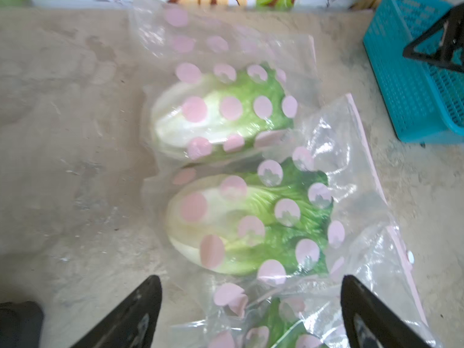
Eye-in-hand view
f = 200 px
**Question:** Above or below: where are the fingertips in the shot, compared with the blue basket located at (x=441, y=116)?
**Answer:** below

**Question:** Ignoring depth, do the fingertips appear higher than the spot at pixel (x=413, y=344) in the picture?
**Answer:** yes

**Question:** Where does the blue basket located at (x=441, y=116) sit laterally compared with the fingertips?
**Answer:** 312 mm right

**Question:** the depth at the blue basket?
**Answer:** 340 mm

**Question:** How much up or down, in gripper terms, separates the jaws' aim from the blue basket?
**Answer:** 12 mm up

